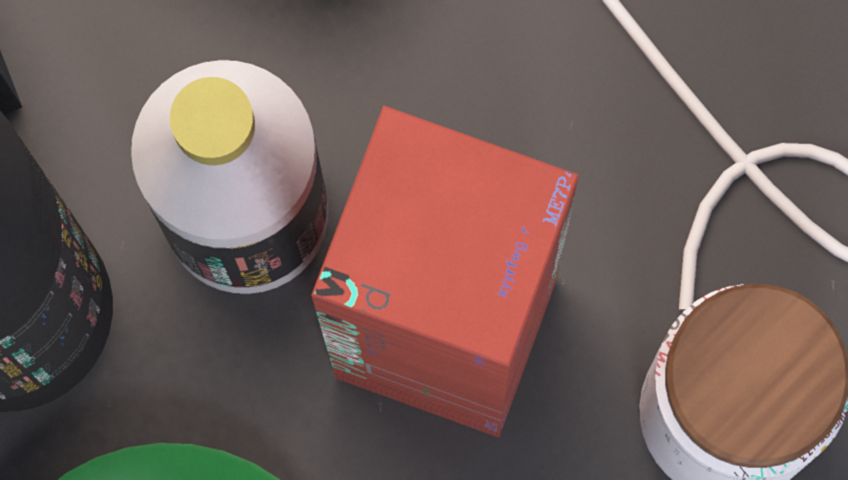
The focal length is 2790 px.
1. Is distance camera to the bottle seen at x=232, y=175 smaller than 3000 millimetres? (Y/N)
Y
2. Is distance camera to the jar seen at x=745, y=387 smaller than 800 millimetres? (Y/N)
N
3. Is distance camera to the box seen at x=442, y=269 smaller than 2000 millimetres? (Y/N)
Y
4. Is distance camera to the spot at pixel x=205, y=209 smaller than 2000 millimetres? (Y/N)
Y
5. Is distance camera to the spot at pixel x=55, y=271 smaller than 2500 millimetres? (Y/N)
Y
